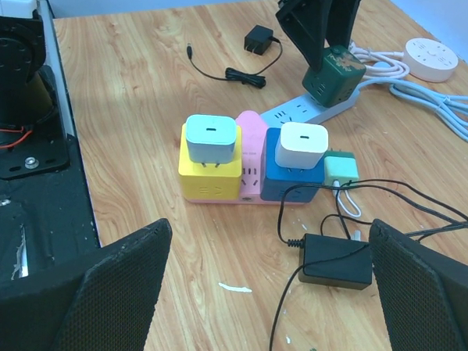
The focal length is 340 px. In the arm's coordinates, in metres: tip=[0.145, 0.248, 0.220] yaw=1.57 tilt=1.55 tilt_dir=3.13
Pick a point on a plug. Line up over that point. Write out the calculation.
Plug: pixel (344, 272)
Spot straight below the gripper: (240, 344)
Error right in the picture ≈ 0.097 m
Error up in the picture ≈ 0.063 m
Picture right, in the arm's axes = (cos(yaw), sin(yaw)) = (cos(1.57), sin(1.57)) = (0.001, 1.000)
Picture up, in the arm's axes = (-sin(yaw), cos(yaw)) = (-1.000, 0.001)
Move = error right × picture right + error up × picture up = 0.097 × (0.001, 1.000) + 0.063 × (-1.000, 0.001) = (-0.063, 0.097) m
Target = tip + move = (0.145, 0.248) + (-0.063, 0.097) = (0.082, 0.345) m
Distance to move = √((-0.063)² + 0.097²) = 0.116 m
Lined up before the move (within 0.02 m)? 0.116 ≥ 0.02, so no
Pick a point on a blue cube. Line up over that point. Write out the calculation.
Blue cube: pixel (282, 177)
Spot straight below the gripper: (240, 344)
Error right in the picture ≈ 0.025 m
Error up in the picture ≈ 0.131 m
Picture right, in the arm's axes = (cos(yaw), sin(yaw)) = (cos(1.57), sin(1.57)) = (0.001, 1.000)
Picture up, in the arm's axes = (-sin(yaw), cos(yaw)) = (-1.000, 0.001)
Move = error right × picture right + error up × picture up = 0.025 × (0.001, 1.000) + 0.131 × (-1.000, 0.001) = (-0.131, 0.025) m
Target = tip + move = (0.145, 0.248) + (-0.131, 0.025) = (0.014, 0.273) m
Distance to move = √((-0.131)² + 0.025²) = 0.133 m
Lined up before the move (within 0.02 m)? 0.133 ≥ 0.02, so no
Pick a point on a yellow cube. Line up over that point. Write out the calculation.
Yellow cube: pixel (208, 180)
Spot straight below the gripper: (240, 344)
Error right in the picture ≈ -0.045 m
Error up in the picture ≈ 0.125 m
Picture right, in the arm's axes = (cos(yaw), sin(yaw)) = (cos(1.57), sin(1.57)) = (0.001, 1.000)
Picture up, in the arm's axes = (-sin(yaw), cos(yaw)) = (-1.000, 0.001)
Move = error right × picture right + error up × picture up = -0.045 × (0.001, 1.000) + 0.125 × (-1.000, 0.001) = (-0.125, -0.045) m
Target = tip + move = (0.145, 0.248) + (-0.125, -0.045) = (0.020, 0.203) m
Distance to move = √((-0.125)² + (-0.045)²) = 0.133 m
Lined up before the move (within 0.02 m)? 0.133 ≥ 0.02, so no
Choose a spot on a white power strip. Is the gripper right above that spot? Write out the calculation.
White power strip: pixel (303, 110)
Spot straight below the gripper: (240, 344)
Error right in the picture ≈ 0.063 m
Error up in the picture ≈ 0.301 m
Picture right, in the arm's axes = (cos(yaw), sin(yaw)) = (cos(1.57), sin(1.57)) = (0.001, 1.000)
Picture up, in the arm's axes = (-sin(yaw), cos(yaw)) = (-1.000, 0.001)
Move = error right × picture right + error up × picture up = 0.063 × (0.001, 1.000) + 0.301 × (-1.000, 0.001) = (-0.301, 0.063) m
Target = tip + move = (0.145, 0.248) + (-0.301, 0.063) = (-0.156, 0.311) m
Distance to move = √((-0.301)² + 0.063²) = 0.308 m
Lined up (within 0.02 m)? 0.308 ≥ 0.02, so no
